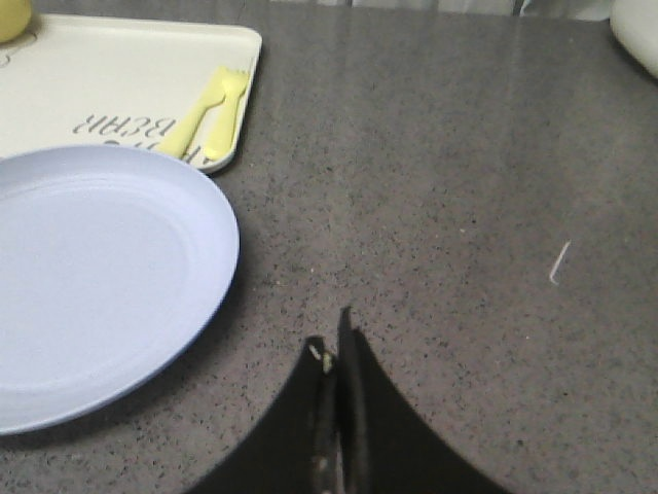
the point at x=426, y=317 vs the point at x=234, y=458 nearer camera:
the point at x=234, y=458
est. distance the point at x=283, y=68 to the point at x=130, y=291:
316mm
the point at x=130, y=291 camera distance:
326mm
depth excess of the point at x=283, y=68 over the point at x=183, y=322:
242mm
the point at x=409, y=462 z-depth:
67mm
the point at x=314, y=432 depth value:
76mm
